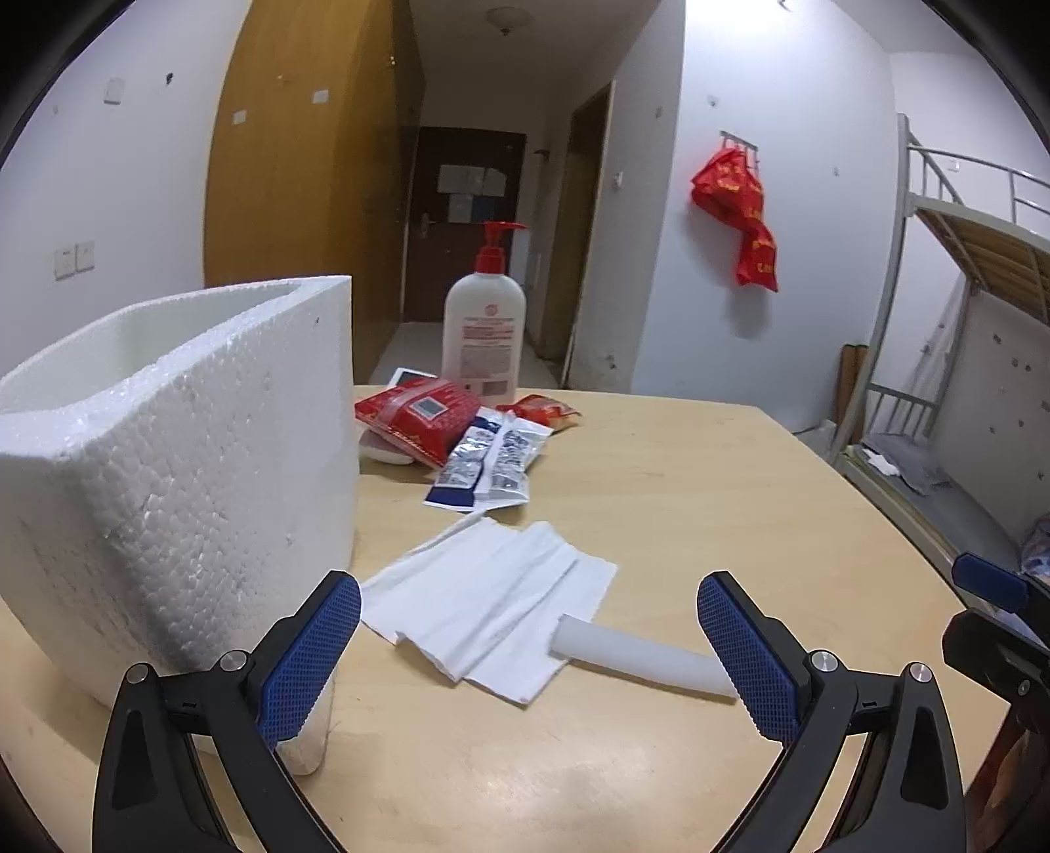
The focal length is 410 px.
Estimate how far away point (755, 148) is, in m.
1.147
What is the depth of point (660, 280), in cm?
144.1
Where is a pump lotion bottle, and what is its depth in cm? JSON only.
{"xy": [483, 336], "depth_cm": 38.2}
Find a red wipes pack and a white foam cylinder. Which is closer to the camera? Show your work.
Red wipes pack: pixel (420, 416), depth: about 30.1 cm
White foam cylinder: pixel (581, 641), depth: about 19.0 cm
Depths: 19.0 < 30.1
Answer: white foam cylinder
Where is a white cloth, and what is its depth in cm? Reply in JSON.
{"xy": [483, 596], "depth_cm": 20.4}
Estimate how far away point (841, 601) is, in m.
0.230
